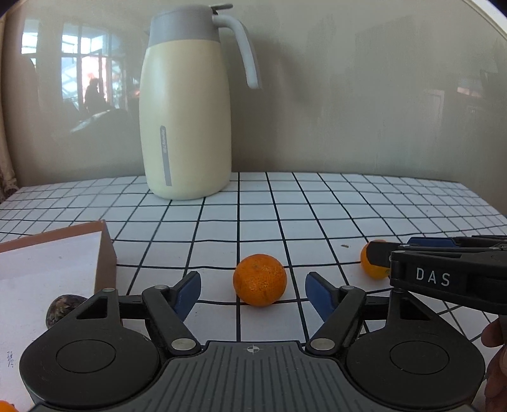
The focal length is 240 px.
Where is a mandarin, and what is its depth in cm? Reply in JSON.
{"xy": [259, 278], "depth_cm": 16.0}
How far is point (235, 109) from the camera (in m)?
0.389
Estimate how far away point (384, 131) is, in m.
0.414
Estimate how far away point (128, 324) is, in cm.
14.3
